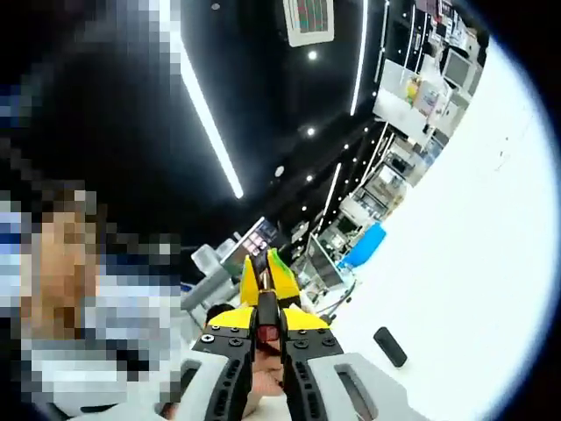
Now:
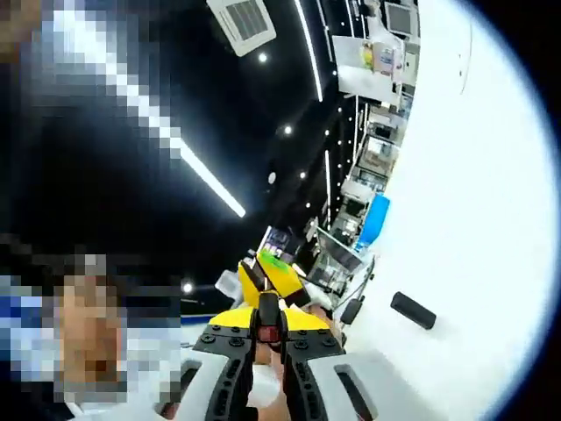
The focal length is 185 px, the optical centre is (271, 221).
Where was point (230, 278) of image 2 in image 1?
[207, 253]
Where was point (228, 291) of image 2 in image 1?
[201, 265]
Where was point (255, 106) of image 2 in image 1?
[288, 98]
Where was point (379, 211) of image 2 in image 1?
[372, 239]
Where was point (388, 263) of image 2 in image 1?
[369, 291]
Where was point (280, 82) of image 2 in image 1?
[320, 84]
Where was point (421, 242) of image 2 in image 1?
[407, 285]
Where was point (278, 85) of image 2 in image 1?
[316, 86]
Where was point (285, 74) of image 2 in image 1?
[327, 78]
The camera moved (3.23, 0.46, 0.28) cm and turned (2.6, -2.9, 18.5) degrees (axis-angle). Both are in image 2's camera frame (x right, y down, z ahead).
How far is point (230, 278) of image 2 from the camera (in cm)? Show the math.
Match in image 1: (207, 253)
Lens distortion: small
Without the rotation = (207, 253) rotated by (-2.6, 2.9, -18.5) degrees = (231, 278)
Disparity in x = 231 - 230 = 1 px, too small to triangulate
Depth ≈ 278.3 cm
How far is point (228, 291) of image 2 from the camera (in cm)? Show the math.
Match in image 1: (201, 265)
Lens distortion: small
Without the rotation = (201, 265) rotated by (-2.6, 2.9, -18.5) degrees = (229, 292)
Disparity in x = 229 - 228 = 1 px, too small to triangulate
Depth ≈ 259.8 cm
